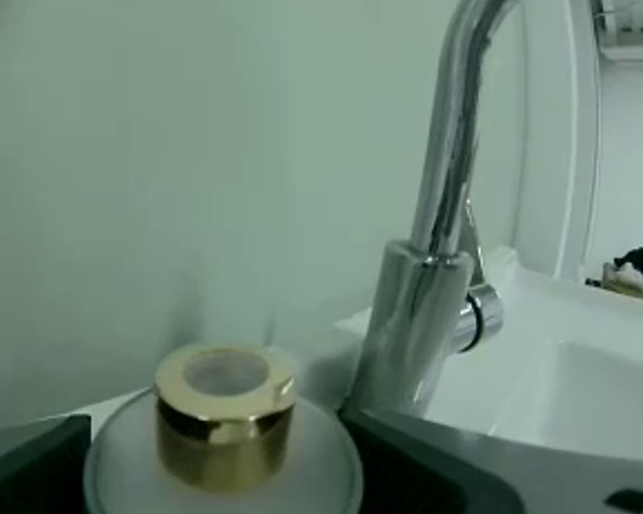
Question: Compute the depth of the spot at pixel (221,130) in camera coordinates. Report lengths in centimeters.
Answer: 29.8 centimetres

Question: Tell me the distance from the viewpoint to the spot at pixel (141,163). Report lengths in centimeters.
Answer: 24.7 centimetres

Question: Is the spot at pixel (161,18) further away from the camera than the spot at pixel (274,199)? True or false?
Answer: false

Question: Tell me which of the spot at pixel (319,63) and the spot at pixel (141,196) sits nearer to the lens.
Answer: the spot at pixel (141,196)

Question: What is the depth value of the spot at pixel (386,339) (centimeters)?
Answer: 18.9 centimetres

Question: What's the straight distance from the spot at pixel (386,339) over to the spot at pixel (161,18) (centimeters)?
Answer: 30.4 centimetres

Question: I'd like to know the distance between the spot at pixel (141,196) and the spot at pixel (141,163). Report lengths in centimeters.
Answer: 2.9 centimetres

Question: Length of the straight line joining the spot at pixel (274,199) and the spot at pixel (221,130) (centimeters)?
Answer: 9.8 centimetres

